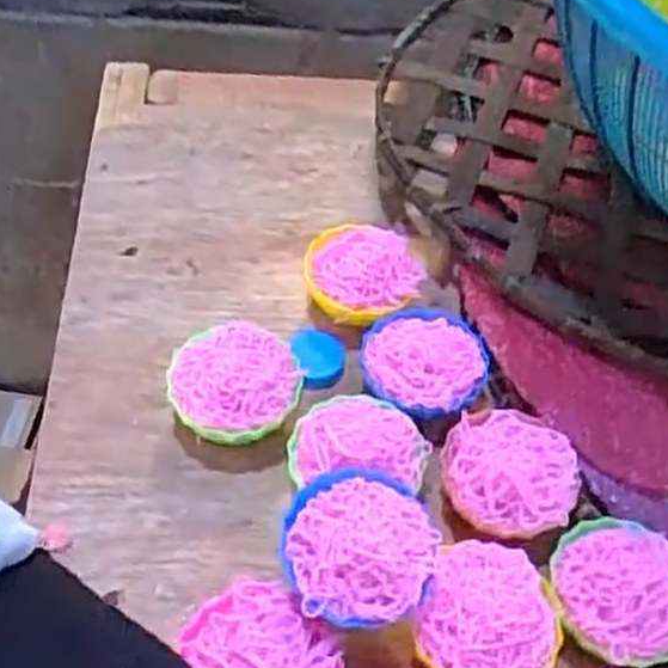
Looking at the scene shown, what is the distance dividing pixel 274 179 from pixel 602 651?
31.6 cm

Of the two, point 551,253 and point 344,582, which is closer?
point 344,582

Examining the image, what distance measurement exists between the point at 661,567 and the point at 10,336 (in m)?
0.926

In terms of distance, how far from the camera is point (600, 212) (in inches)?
20.01

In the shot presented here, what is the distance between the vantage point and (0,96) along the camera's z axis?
0.935 meters

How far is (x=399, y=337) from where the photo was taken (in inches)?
17.67

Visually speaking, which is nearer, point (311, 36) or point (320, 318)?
point (320, 318)

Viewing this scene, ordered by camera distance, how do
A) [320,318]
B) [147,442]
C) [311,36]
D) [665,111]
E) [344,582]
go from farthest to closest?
[311,36], [320,318], [147,442], [665,111], [344,582]

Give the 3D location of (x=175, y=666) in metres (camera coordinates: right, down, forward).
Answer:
(-0.049, 0.102, 0.290)

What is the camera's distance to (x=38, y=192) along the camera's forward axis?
1.033 metres

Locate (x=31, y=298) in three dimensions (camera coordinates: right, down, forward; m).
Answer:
(-0.366, -0.044, 1.118)

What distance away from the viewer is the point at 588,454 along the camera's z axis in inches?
16.74

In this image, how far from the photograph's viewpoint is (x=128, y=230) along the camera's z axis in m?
0.513

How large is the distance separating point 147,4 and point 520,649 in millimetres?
712

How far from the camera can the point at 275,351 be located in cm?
43.2

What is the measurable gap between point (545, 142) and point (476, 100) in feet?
0.167

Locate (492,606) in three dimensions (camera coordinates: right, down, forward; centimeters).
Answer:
(6.1, 10.5, 35.9)

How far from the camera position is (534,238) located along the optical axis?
0.493 m

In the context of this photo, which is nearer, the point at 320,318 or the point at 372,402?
the point at 372,402

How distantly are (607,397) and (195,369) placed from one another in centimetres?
19.9

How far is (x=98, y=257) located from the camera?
0.498 meters

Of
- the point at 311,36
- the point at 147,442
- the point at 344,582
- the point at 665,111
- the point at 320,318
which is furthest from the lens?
the point at 311,36

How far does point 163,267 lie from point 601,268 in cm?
23.6
